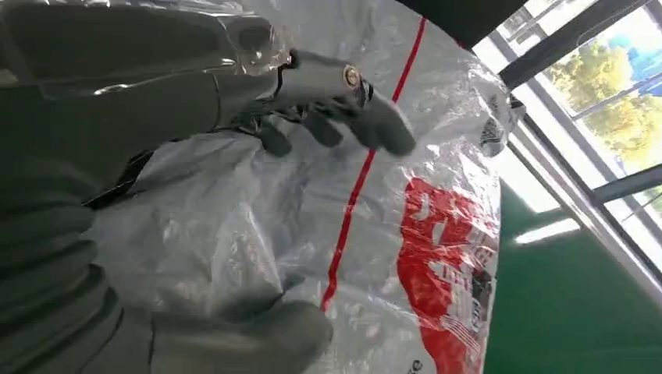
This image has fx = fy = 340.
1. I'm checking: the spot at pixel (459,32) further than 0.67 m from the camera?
No.
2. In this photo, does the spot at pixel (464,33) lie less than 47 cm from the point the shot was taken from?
Yes.
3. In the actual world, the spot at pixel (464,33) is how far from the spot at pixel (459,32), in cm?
0.5
